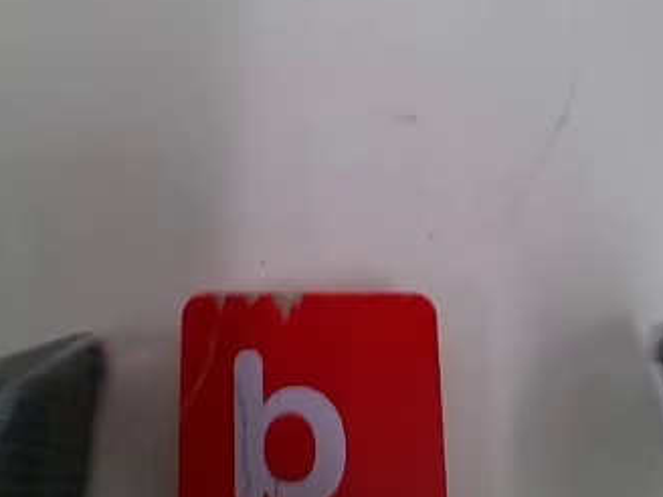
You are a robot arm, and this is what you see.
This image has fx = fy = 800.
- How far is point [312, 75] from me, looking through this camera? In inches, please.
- around 4.7 inches
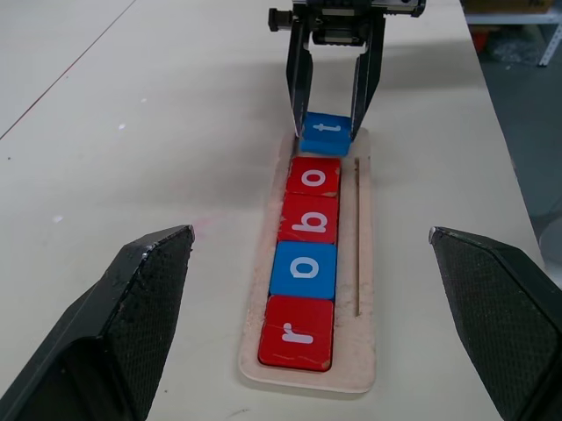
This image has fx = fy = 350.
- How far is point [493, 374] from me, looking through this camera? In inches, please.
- around 2.8 inches
